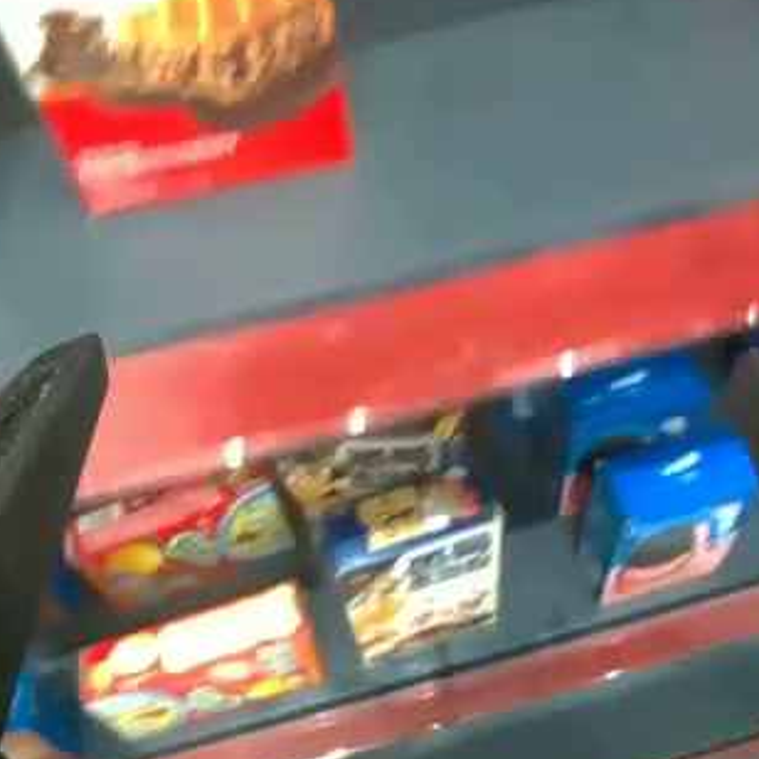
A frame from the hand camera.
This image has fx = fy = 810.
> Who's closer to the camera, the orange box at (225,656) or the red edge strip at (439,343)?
the red edge strip
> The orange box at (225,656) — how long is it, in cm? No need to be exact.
approx. 15 centimetres
